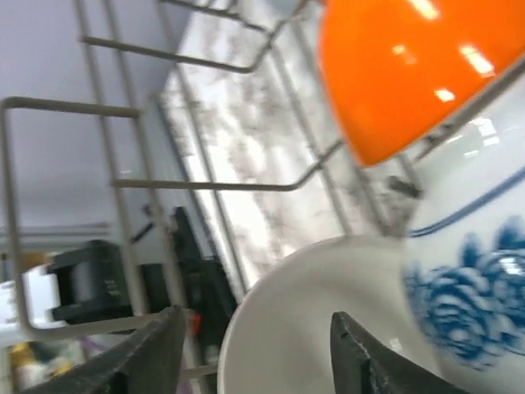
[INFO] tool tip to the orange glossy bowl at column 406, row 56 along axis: 3.7 cm
